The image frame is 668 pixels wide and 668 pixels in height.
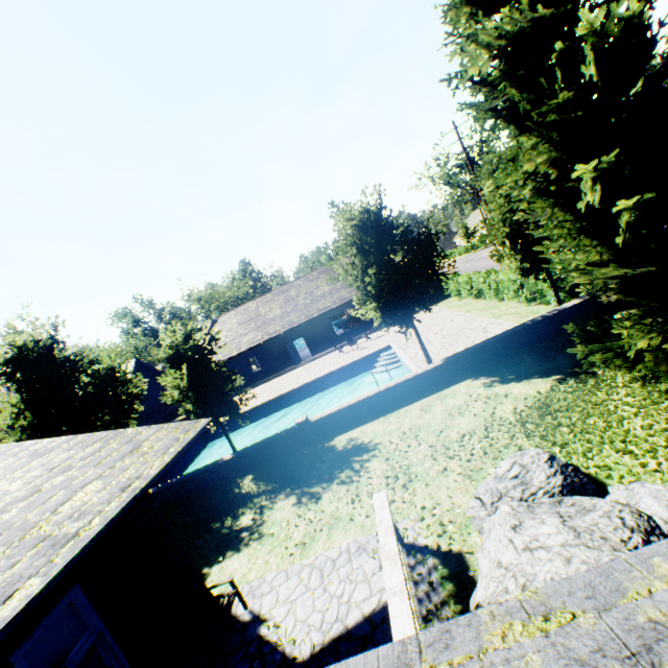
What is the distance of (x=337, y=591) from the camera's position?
19.7 feet

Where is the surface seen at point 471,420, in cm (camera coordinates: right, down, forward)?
(382, 240, 930)

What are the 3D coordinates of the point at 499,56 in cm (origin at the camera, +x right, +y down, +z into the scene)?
(322, -539, 650)

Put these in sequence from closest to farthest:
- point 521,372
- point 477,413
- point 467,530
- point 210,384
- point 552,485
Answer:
point 552,485 → point 467,530 → point 477,413 → point 521,372 → point 210,384

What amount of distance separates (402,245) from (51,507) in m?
12.6

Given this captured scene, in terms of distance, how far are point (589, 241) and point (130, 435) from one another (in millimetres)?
10365

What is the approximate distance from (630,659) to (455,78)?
31.2 ft

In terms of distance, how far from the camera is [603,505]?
4.04 m

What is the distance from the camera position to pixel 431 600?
5.07 meters

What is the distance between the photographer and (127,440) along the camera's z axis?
677 centimetres

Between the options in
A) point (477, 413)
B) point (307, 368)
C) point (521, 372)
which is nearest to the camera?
point (477, 413)

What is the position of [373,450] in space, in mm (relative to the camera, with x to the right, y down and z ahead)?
(1192, 3544, 10172)

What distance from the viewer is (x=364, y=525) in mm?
7266

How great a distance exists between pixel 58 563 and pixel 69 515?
105 centimetres

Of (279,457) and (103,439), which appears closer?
(103,439)

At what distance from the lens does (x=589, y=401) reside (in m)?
7.64

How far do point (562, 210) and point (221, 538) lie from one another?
11724 mm

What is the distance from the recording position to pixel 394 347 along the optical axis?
21.2 metres

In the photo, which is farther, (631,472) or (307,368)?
(307,368)

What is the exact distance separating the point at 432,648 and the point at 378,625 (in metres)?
4.41

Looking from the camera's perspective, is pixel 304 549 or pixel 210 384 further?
pixel 210 384

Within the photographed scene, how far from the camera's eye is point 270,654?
213 inches

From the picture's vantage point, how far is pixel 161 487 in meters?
13.3
